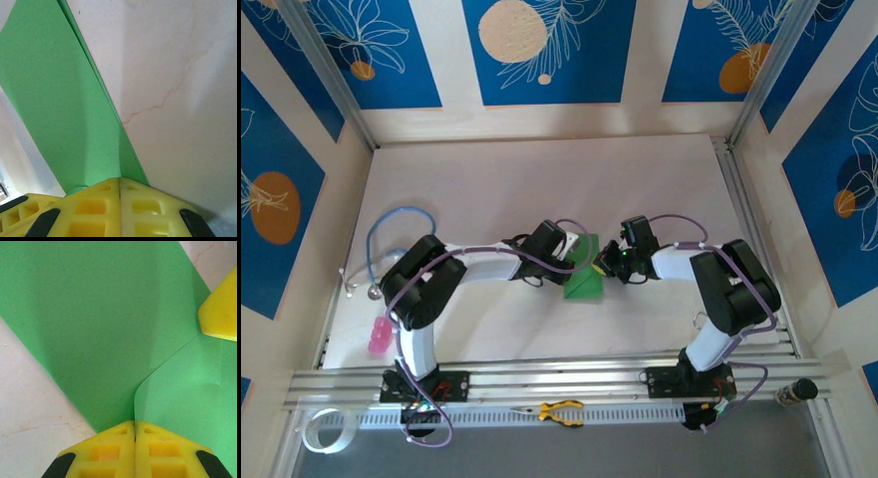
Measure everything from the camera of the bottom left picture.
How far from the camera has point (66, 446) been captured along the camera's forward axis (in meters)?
0.089

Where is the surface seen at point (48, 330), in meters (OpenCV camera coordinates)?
(-0.031, -0.013, 0.090)

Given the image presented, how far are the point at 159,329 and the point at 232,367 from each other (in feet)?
0.164

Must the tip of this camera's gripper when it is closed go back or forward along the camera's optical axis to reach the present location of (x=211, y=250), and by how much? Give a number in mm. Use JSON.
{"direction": "forward", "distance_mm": 19}

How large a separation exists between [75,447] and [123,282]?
0.257 feet

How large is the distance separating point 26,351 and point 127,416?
5.5 cm

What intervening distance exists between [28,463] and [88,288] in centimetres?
8.3

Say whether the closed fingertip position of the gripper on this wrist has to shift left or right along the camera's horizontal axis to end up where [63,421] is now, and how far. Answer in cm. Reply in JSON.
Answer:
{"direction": "left", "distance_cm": 3.3}

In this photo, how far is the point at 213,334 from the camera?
94 millimetres

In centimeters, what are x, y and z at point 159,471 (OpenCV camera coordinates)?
(1.3, 3.4, 5.8)

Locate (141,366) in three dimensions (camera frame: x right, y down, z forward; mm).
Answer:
(12, 4, 97)

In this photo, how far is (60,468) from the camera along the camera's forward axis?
0.057m

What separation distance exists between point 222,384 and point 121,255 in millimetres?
90

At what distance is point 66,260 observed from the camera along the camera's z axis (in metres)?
0.093

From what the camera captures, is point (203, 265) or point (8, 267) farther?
point (203, 265)

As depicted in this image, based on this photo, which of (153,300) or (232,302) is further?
(153,300)

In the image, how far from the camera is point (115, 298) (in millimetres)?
98

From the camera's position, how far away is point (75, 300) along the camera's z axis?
9.3 centimetres

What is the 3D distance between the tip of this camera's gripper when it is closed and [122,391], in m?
0.020

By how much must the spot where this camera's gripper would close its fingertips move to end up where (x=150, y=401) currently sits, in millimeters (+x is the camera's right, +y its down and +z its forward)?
(8, -14, 3)

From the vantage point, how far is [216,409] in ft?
0.346

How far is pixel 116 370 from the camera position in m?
0.095

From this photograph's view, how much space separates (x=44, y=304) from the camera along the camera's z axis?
0.090m

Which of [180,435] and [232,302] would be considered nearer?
[232,302]

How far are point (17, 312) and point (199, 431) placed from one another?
10.8cm
